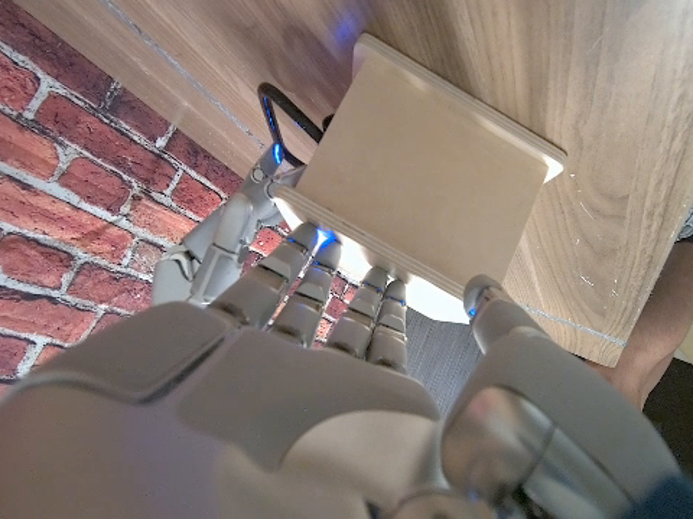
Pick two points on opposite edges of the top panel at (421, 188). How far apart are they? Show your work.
Real size ~ 12.5 cm
Edges: (325, 135), (518, 241)
Size in the image = sqrt((518 - 325)**2 + (241 - 135)**2) = 220 px
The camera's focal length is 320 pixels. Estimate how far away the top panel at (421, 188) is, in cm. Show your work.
Depth = focal length * real size / size in the image = 320 * 12.5 / 220 = 18.2 cm
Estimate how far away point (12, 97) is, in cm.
44.9
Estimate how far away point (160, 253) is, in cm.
62.2
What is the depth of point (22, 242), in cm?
48.5
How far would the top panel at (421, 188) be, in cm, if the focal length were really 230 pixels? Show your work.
Depth = focal length * real size / size in the image = 230 * 12.5 / 220 = 13.1 cm
